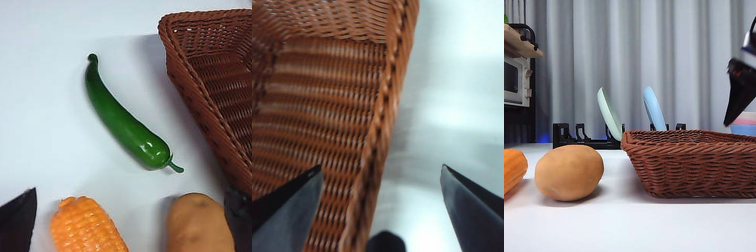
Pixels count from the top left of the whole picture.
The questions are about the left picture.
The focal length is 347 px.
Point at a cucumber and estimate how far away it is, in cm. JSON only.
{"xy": [122, 119], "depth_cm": 36.0}
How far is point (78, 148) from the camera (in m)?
0.361
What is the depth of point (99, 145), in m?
0.373
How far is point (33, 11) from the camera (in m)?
0.440
